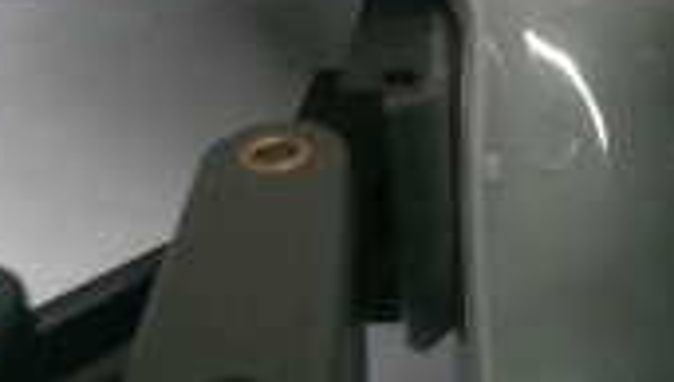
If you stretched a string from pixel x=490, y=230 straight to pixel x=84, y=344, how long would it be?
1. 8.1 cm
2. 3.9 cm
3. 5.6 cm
2.
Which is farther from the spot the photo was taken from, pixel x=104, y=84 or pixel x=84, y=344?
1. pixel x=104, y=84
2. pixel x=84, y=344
1.
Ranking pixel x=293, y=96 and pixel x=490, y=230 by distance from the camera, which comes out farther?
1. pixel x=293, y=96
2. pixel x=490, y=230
1.
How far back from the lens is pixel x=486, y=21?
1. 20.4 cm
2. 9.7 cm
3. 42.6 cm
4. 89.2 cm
2.
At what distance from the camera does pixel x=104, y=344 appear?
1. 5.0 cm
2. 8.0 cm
2.
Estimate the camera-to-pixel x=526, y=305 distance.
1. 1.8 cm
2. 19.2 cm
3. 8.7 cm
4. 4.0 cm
3.
